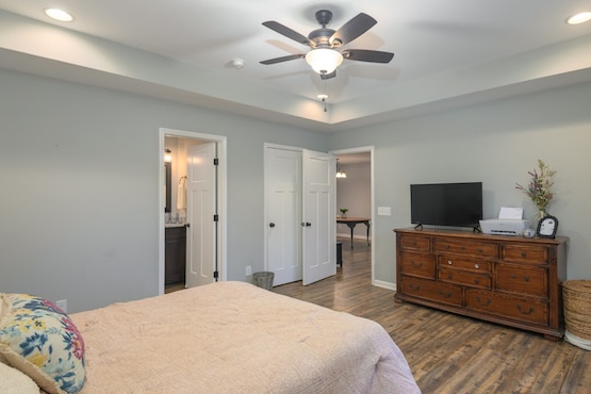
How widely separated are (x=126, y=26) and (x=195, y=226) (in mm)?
2643

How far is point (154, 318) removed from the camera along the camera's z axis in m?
1.82

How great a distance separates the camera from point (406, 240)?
4164mm

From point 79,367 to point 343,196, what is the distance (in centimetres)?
979

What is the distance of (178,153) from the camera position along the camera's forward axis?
5355 millimetres

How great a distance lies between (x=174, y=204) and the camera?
5400mm

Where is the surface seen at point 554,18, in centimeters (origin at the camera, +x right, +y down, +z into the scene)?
(204, -141, 268)

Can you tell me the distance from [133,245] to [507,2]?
12.9ft

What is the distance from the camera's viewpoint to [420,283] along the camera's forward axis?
13.3ft

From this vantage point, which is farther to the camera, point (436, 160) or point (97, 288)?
point (436, 160)

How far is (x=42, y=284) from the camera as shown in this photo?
2868mm

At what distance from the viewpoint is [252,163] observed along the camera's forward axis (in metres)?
4.53

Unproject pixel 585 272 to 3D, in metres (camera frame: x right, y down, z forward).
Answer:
(2.88, 0.75, 3.42)

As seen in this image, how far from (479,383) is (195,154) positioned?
13.0ft

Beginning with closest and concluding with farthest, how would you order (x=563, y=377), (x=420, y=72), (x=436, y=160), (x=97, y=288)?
(x=563, y=377)
(x=97, y=288)
(x=420, y=72)
(x=436, y=160)

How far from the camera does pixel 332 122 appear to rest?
16.2ft

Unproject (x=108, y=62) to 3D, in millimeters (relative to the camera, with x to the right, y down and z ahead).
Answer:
(-1688, -1212, 2826)

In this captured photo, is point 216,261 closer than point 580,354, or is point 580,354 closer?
point 580,354

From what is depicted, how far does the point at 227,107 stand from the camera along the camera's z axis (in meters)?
3.98

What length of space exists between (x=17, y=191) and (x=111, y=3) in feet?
5.96

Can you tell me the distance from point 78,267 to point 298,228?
9.89 ft

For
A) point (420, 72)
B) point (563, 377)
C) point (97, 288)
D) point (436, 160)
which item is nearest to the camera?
point (563, 377)

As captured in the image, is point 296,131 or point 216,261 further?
point 296,131
